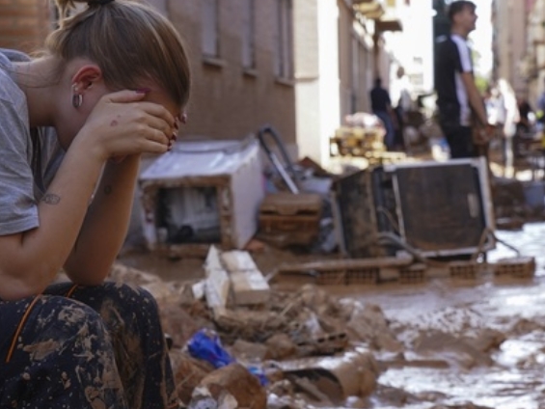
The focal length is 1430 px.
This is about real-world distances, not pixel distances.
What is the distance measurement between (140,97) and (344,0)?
33.9m

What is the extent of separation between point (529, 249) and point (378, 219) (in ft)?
7.16

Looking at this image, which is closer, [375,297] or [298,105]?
[375,297]

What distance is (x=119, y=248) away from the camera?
3.14m

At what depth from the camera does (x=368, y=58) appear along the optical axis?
1918 inches

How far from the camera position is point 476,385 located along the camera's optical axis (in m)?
6.71

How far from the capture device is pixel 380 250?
1201cm

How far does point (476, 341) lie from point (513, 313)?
1.54 m

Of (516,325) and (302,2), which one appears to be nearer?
(516,325)

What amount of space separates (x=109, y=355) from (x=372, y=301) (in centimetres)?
761

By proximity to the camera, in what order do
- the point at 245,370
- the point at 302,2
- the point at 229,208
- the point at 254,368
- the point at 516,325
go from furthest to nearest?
the point at 302,2 > the point at 229,208 > the point at 516,325 > the point at 254,368 > the point at 245,370

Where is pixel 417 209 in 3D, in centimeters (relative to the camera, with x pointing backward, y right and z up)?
(-1201, 121, -4)

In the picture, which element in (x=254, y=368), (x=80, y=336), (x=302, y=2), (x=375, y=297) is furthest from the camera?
(x=302, y=2)

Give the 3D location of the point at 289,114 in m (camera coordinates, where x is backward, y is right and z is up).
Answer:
(-24.63, 0.30, 1.53)

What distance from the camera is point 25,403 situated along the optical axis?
261 cm

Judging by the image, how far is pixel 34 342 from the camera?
2603 millimetres

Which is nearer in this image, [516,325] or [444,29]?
[516,325]

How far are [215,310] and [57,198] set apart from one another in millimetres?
5374

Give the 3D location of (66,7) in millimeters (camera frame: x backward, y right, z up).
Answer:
(-2988, -424, 404)

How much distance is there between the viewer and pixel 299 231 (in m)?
13.1

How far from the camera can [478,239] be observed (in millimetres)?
12041

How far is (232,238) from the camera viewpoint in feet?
41.0

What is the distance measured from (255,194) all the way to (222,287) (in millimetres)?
5119
